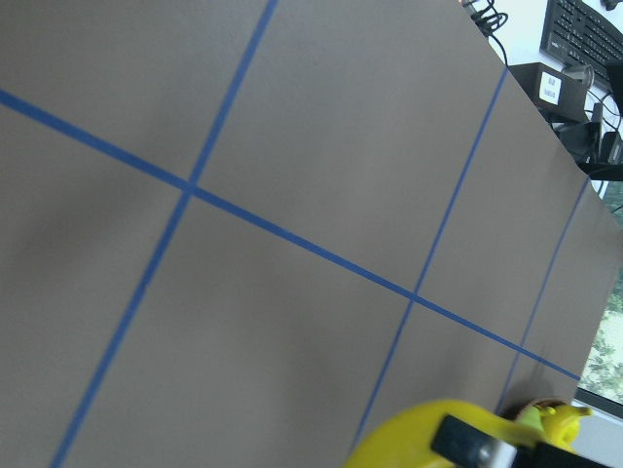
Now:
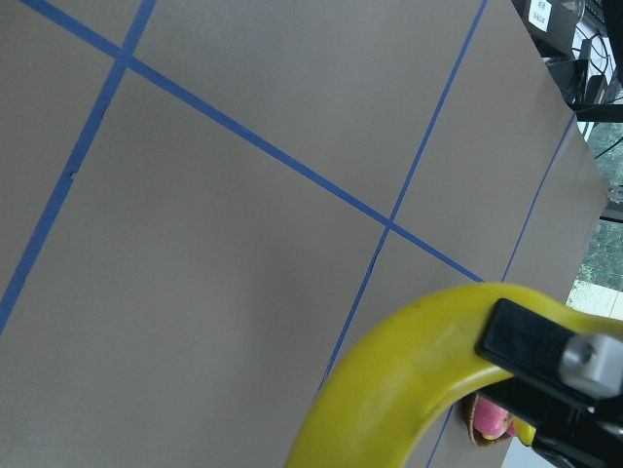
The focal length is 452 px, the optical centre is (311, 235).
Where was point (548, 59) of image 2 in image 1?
[560, 125]
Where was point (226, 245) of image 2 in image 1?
[268, 331]
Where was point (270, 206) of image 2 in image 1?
[306, 293]
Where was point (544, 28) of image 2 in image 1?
[555, 102]
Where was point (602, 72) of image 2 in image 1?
[615, 128]
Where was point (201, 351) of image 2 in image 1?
[247, 425]
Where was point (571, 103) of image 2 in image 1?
[586, 164]
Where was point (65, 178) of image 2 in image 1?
[140, 290]
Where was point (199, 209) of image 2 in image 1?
[246, 302]
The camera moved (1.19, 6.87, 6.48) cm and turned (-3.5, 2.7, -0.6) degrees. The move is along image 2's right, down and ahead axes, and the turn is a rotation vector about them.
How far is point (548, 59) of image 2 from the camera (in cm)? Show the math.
Same point in image 1: (560, 125)
Lens distortion: small
Without the rotation = (560, 125) rotated by (3.5, -2.7, 0.6) degrees = (538, 101)
Shift in y = 101 − 59 = 42 px
Pixels from centre = 101 − 235 = -134 px
Depth = (focal length × move down − pixels from centre × move ahead) ÷ shift = (452 × 6.87 − (-134) × 6.48) ÷ 42 = (3105.24 − (-868.32)) ÷ 42 = 3973.56 ÷ 42 = 94.6 cm
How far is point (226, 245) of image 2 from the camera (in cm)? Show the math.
Same point in image 1: (268, 331)
Lens distortion: small
Without the rotation = (268, 331) rotated by (3.5, -2.7, 0.6) degrees = (246, 302)
Shift in y = 302 − 245 = 57 px
Pixels from centre = 302 − 235 = 67 px
Depth = (focal length × move down − pixels from centre × move ahead) ÷ shift = (452 × 6.87 − 67 × 6.48) ÷ 57 = (3105.24 − 434.16) ÷ 57 = 2671.08 ÷ 57 = 46.9 cm
